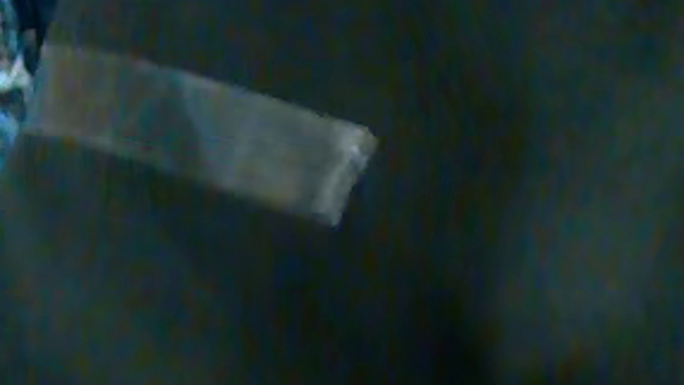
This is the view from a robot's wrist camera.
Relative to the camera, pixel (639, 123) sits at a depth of 4 inches.
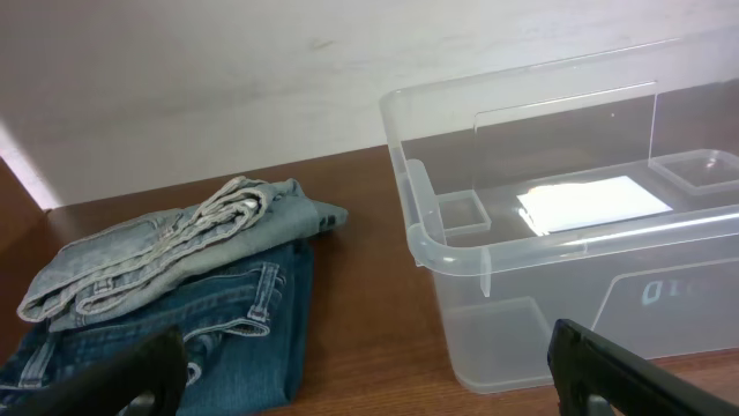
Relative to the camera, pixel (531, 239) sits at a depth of 7 inches.
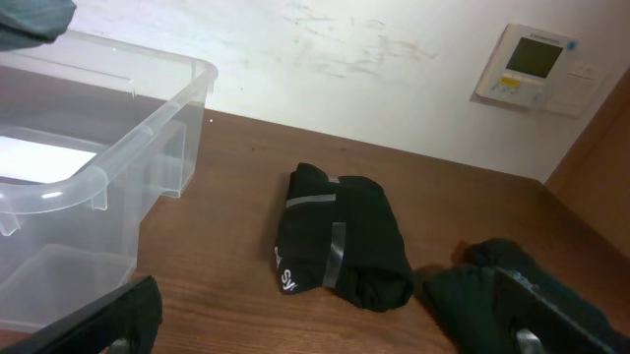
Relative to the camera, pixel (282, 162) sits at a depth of 19 inches.
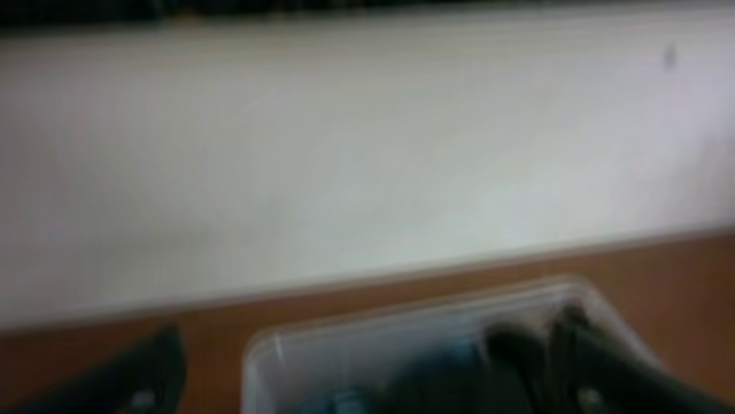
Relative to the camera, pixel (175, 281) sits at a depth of 23 inches.
